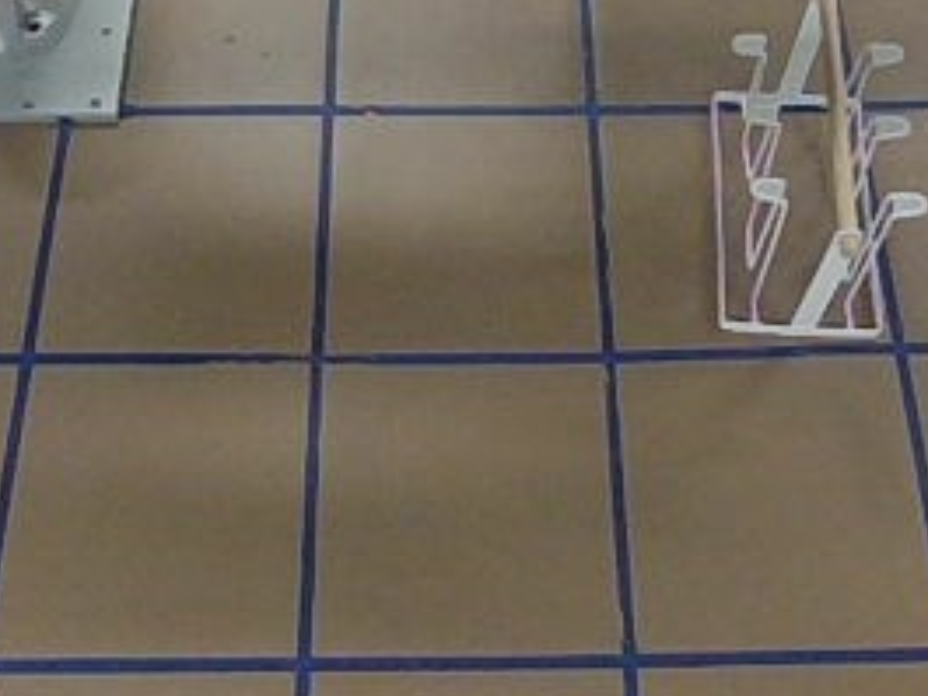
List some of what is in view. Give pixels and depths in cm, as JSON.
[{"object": "white wire cup rack", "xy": [800, 222], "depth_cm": 111.7}]
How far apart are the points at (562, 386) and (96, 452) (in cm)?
37.6
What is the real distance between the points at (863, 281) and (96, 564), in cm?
65.5
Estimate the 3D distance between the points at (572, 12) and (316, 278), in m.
0.36
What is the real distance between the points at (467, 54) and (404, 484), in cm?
41.3
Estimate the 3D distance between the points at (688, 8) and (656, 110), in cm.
12.0
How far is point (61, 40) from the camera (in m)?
1.20
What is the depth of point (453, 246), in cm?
111.3
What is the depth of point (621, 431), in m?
1.03
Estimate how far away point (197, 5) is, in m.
1.24
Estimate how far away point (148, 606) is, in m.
0.97
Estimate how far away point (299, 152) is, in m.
1.16
